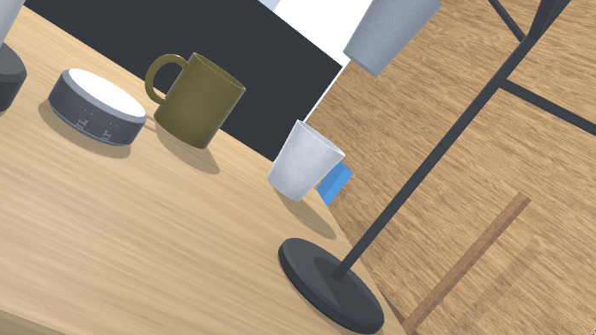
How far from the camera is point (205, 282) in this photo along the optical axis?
0.32 meters

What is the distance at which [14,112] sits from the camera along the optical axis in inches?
13.80

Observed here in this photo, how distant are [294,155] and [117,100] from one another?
0.941 feet

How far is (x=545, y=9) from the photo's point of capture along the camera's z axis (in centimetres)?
35.9

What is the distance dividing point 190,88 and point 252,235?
21.6 centimetres

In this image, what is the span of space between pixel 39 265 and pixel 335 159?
0.47m

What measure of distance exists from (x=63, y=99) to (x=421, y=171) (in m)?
0.33

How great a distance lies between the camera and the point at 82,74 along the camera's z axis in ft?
1.39

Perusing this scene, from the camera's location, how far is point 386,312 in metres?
0.51

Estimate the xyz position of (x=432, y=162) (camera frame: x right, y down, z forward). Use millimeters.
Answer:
(126, -4, 426)

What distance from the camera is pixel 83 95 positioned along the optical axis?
0.39m

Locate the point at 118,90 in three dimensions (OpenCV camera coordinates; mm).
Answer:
(-182, -78, 452)

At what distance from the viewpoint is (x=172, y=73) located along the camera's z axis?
1.03 metres

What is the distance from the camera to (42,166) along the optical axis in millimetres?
311

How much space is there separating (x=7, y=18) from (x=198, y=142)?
29.0cm

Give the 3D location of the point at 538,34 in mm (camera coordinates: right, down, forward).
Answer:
(207, -114, 396)

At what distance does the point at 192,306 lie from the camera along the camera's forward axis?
0.931 ft
